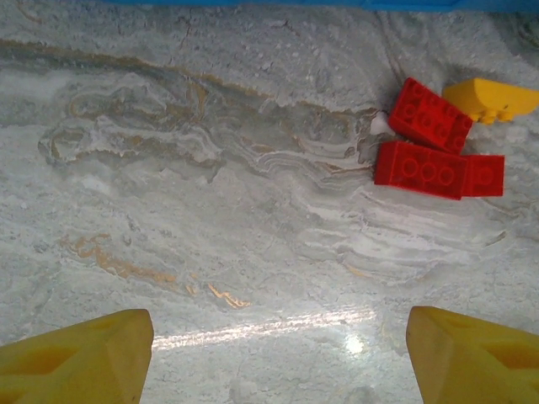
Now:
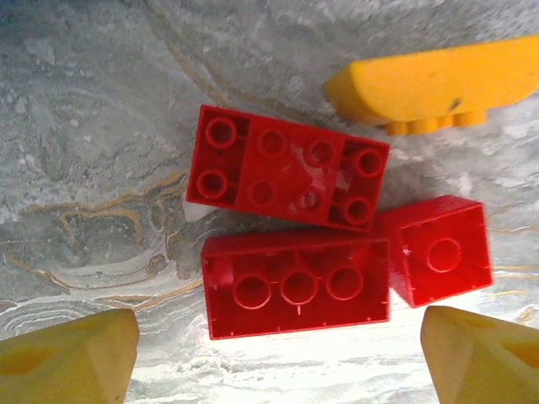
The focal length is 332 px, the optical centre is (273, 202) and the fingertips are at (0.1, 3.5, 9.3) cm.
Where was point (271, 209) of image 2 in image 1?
[427, 130]
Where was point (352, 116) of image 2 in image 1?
[455, 105]
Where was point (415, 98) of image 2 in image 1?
[493, 99]
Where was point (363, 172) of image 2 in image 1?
[464, 126]
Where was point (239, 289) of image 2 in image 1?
[404, 164]
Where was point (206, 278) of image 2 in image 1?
[393, 154]
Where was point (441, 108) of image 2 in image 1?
[500, 106]
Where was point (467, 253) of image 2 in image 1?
[495, 179]
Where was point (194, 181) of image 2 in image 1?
[402, 107]
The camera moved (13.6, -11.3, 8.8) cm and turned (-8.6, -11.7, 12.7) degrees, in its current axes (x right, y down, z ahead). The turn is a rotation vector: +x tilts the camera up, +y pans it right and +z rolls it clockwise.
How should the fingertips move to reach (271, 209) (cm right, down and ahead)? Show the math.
Same point in image 1: (427, 130)
Lens distortion: small
Corrected for the turn = (427, 130) rotated by (8.6, 11.7, -12.7) degrees = (501, 15)
Disparity in x = 501 - 271 = 230 px
Pixels from centre = 501 - 273 = 228 px
Depth = (focal length * move right - pixels from centre * move ahead) / disparity = (332 * 13.6 - 228 * 8.8) / 230 = (4515.2 - 2006.4) / 230 = 2508.8 / 230 = 10.9 cm
Right of the camera = (x - centre x) * depth / focal length = (271 - 273) * 10.9 / 332 = -0.1 cm
Down from the camera = (y - centre y) * depth / focal length = (209 - 202) * 10.9 / 332 = 0.2 cm
From the fingertips = (right, down, depth) - fingertips = (-0.1, 0.2, 10.9) - (0.1, 3.5, 9.3) = (-0.2, -3.3, 1.6) cm
Between the fingers? no
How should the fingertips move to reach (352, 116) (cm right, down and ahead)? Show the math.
Same point in image 1: (455, 105)
Lens distortion: small
Corrected for the turn = (455, 105) rotated by (8.6, 11.7, -12.7) degrees = (534, -28)
Disparity in x = 534 - 352 = 182 px
Pixels from centre = 534 - 273 = 261 px
Depth = (focal length * move right - pixels from centre * move ahead) / disparity = (332 * 13.6 - 261 * 8.8) / 182 = (4515.2 - 2296.8) / 182 = 2218.4 / 182 = 12.2 cm
Right of the camera = (x - centre x) * depth / focal length = (352 - 273) * 12.2 / 332 = 2.9 cm
Down from the camera = (y - centre y) * depth / focal length = (116 - 202) * 12.2 / 332 = -3.2 cm
From the fingertips = (right, down, depth) - fingertips = (2.9, -3.2, 12.2) - (0.1, 3.5, 9.3) = (2.8, -6.7, 2.9) cm
Between the fingers? no
